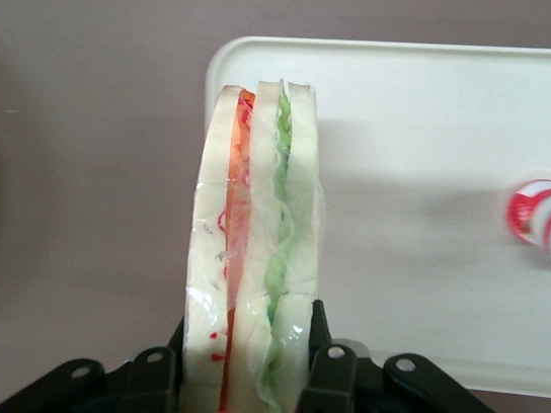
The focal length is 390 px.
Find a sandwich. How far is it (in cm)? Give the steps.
Location: (259, 195)
Opposite edges: (191, 244), (317, 254)
Size in the image = sqrt((317 - 191)^2 + (254 - 244)^2) = 126 px
Physical size: about 4.0 cm
Depth = focal length * physical size / size in the image = 390 * 4.0 / 126 = 12.4 cm
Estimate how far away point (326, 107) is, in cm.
29.6
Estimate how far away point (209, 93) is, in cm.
30.4
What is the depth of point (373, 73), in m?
0.288
